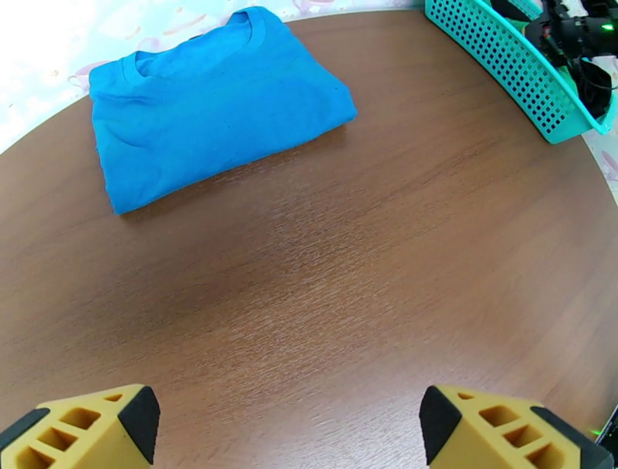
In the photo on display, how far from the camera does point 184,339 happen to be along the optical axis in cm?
22.9

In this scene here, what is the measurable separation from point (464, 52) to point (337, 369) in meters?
0.452

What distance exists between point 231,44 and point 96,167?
0.625ft

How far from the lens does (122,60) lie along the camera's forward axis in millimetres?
279

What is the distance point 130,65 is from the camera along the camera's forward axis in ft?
0.906

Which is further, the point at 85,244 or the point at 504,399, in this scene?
the point at 85,244

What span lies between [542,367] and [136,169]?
0.423m

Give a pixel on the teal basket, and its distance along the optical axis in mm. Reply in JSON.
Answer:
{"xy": [501, 72], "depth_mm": 321}

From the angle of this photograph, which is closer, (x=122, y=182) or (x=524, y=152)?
(x=122, y=182)

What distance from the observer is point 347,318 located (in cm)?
24.2

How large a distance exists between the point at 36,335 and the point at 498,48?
2.027 feet

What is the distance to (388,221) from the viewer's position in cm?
26.8

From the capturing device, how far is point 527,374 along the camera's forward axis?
9.12 inches

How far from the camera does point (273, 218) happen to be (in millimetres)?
262

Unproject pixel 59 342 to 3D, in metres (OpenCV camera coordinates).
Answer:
(-0.209, 0.087, 0.217)

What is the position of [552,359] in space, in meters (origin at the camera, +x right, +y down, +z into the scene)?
(0.269, 0.121, 0.236)

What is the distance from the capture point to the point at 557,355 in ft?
0.780

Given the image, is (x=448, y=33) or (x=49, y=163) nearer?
(x=49, y=163)
